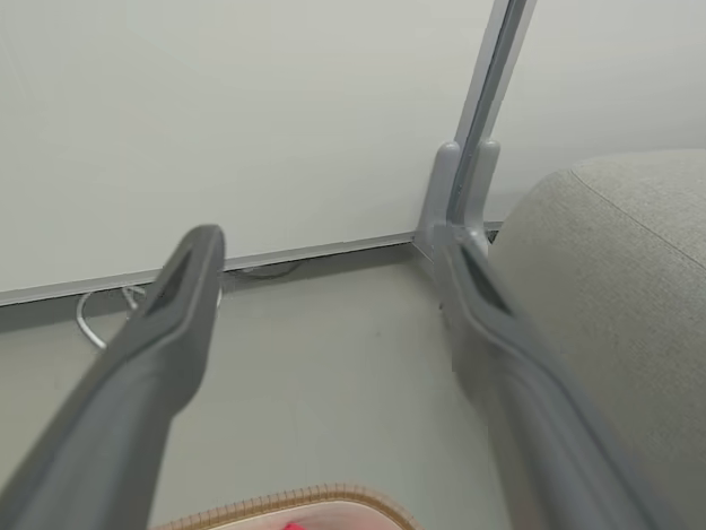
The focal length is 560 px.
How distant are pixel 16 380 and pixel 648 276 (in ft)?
2.250

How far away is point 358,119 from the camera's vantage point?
72.3 centimetres

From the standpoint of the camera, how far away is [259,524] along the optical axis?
43.5 cm

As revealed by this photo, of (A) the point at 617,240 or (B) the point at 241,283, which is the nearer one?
(A) the point at 617,240

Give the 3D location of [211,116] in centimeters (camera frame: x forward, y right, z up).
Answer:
(63.1, -16.6, 17.5)

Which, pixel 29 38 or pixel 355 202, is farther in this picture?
pixel 355 202

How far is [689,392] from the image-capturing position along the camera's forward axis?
1.459ft

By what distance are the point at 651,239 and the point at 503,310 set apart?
0.480 meters

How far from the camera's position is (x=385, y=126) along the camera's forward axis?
75.1 centimetres

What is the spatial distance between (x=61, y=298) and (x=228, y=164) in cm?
31.8

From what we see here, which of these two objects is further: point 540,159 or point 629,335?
point 540,159

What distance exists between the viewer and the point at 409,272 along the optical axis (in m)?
0.958

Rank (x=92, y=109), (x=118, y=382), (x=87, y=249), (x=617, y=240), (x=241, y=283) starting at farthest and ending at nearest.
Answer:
(x=241, y=283)
(x=87, y=249)
(x=92, y=109)
(x=617, y=240)
(x=118, y=382)

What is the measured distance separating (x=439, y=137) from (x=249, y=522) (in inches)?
22.64

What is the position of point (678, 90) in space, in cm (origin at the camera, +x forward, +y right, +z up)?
(96.1, 58.6, 31.2)

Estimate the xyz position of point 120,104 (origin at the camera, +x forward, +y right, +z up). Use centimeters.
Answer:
(57.5, -25.2, 17.4)

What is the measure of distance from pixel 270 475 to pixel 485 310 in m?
0.592

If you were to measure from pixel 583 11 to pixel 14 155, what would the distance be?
0.773 meters

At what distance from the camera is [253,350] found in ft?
2.475

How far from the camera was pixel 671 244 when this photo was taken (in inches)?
18.85

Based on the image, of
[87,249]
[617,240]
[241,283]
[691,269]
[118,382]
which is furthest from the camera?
[241,283]

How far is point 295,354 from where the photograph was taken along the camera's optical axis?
30.11 inches

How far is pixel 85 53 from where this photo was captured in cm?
52.8
